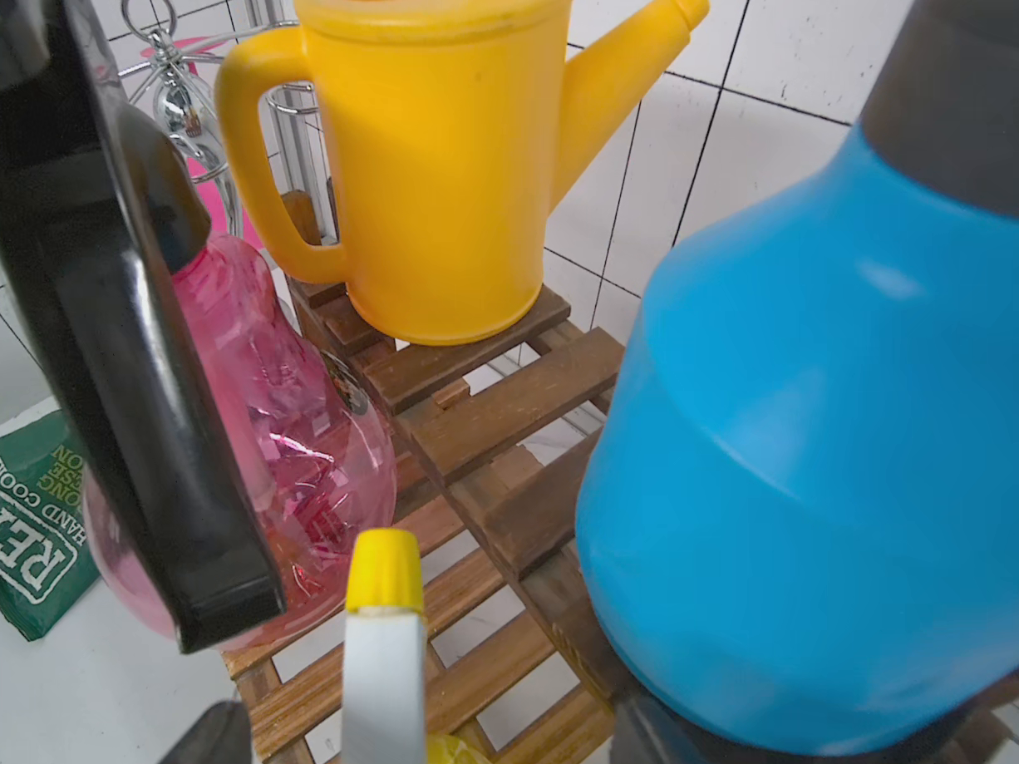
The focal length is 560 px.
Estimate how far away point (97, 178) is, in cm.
12.1
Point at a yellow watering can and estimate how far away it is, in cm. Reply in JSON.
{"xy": [435, 152], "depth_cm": 18.9}
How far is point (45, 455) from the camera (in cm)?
49.1
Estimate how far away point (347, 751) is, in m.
0.091
